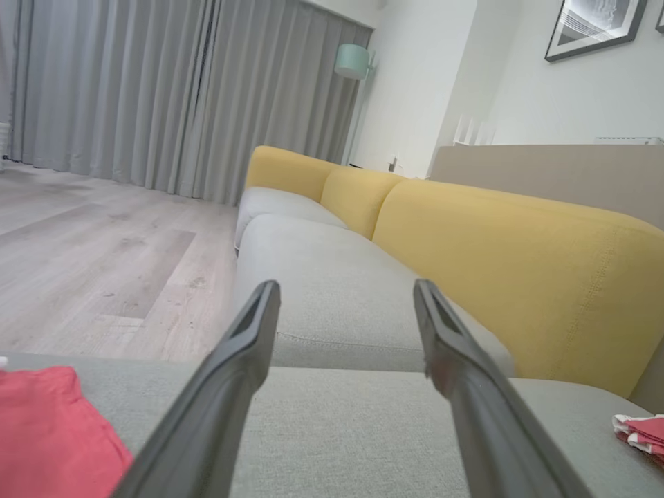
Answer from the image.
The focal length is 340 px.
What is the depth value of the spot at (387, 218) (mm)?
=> 1553
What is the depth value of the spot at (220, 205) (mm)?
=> 3313
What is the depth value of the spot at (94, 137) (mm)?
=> 3059
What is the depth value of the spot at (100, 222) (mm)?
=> 1908
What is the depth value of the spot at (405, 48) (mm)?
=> 2503
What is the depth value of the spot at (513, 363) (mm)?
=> 703
